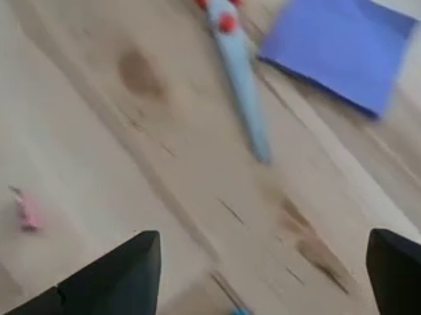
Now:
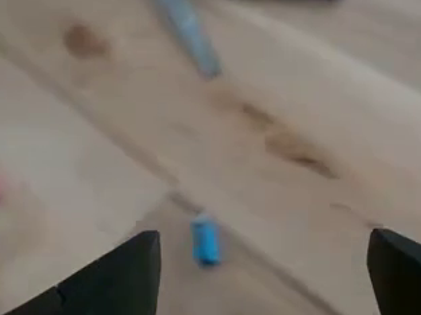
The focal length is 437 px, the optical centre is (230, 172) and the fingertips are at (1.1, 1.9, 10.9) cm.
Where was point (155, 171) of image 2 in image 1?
[199, 242]
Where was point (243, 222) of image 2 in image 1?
out of view
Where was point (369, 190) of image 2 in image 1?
[369, 310]
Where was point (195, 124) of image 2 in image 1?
[242, 208]
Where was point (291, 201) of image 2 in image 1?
[310, 305]
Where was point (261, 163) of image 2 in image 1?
[293, 264]
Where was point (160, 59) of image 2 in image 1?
[218, 127]
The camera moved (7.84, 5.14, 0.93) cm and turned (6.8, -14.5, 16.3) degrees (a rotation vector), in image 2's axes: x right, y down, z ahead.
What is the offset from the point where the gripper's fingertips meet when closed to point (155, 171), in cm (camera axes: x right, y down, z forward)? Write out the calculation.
In image 1: (199, 242)
Lens distortion: small
With the camera's turn undone = (199, 242) rotated by (-6.8, 14.5, -16.3) degrees = (340, 288)
Disparity in x = 340 - 155 = 185 px
Pixels from centre = 340 - 230 = 110 px
Depth = (focal length * move right - pixels from centre * move ahead) / disparity = (437 * 7.84 - 110 * 0.93) / 185 = (3426.08 - 102.3) / 185 = 3323.78 / 185 = 18.0 cm
Right of the camera = (x - centre x) * depth / focal length = (155 - 230) * 18.0 / 437 = -3.1 cm
Down from the camera = (y - centre y) * depth / focal length = (171 - 172) * 18.0 / 437 = 0.0 cm
Offset = (right, down, depth) - fingertips = (-3.1, 0.0, 18.0) - (1.1, 1.9, 10.9) = (-4.2, -1.9, 7.1) cm
Between the fingers? no
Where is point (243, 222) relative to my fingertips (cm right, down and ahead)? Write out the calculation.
In image 1: out of view, so can't triangulate
Estimated depth: about 16.1 cm
Right of the camera = (x - centre x) * depth / focal length = (243 - 230) * 16.1 / 437 = 0.5 cm
Down from the camera = (y - centre y) * depth / focal length = (222 - 172) * 16.1 / 437 = 1.8 cm
Offset = (right, down, depth) - fingertips = (0.5, 1.8, 16.1) - (1.1, 1.9, 10.9) = (-0.6, -0.1, 5.2) cm
Between the fingers? no
